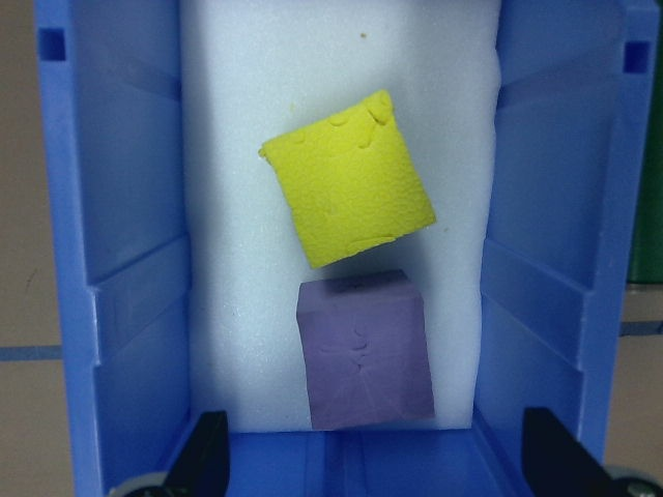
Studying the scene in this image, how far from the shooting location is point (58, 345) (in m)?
0.317

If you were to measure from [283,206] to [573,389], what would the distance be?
165mm

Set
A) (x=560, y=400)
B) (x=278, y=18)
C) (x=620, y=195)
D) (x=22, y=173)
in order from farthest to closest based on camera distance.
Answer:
(x=22, y=173) > (x=278, y=18) > (x=560, y=400) > (x=620, y=195)

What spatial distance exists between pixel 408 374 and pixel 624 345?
0.182 m

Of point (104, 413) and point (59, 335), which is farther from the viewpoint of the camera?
point (59, 335)

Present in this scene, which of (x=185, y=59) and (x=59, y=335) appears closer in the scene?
(x=185, y=59)

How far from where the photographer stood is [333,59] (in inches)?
9.93

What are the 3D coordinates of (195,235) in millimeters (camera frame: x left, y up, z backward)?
(78, 8, -268)

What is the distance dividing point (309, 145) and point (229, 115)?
0.244 ft

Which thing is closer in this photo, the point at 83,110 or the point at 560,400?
the point at 83,110

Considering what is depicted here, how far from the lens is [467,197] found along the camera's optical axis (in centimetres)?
26.7

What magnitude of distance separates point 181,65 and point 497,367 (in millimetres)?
234

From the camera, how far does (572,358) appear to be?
185 mm

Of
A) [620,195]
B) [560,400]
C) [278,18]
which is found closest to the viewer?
[620,195]

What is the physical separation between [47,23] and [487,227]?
0.735ft

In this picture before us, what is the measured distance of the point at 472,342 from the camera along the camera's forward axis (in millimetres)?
284

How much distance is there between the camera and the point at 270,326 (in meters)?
0.277

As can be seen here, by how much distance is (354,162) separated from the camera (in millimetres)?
206

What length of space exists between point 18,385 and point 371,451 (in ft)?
0.788

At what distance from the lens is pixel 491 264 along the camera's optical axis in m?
0.262

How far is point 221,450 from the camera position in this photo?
133 mm

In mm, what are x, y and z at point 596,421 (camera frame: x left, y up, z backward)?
(-100, -66, -183)

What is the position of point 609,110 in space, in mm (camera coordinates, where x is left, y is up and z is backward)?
(-94, 48, -165)
